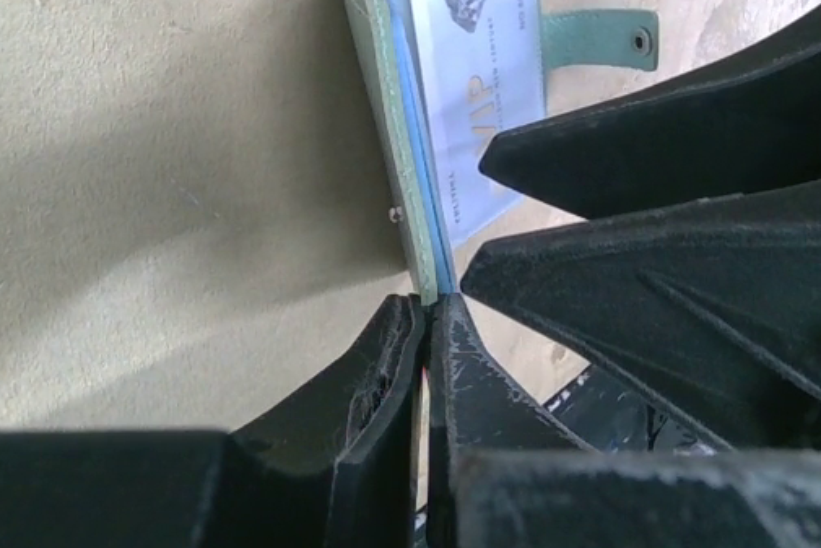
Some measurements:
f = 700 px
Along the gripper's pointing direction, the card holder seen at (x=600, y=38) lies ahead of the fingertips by 12 centimeters.
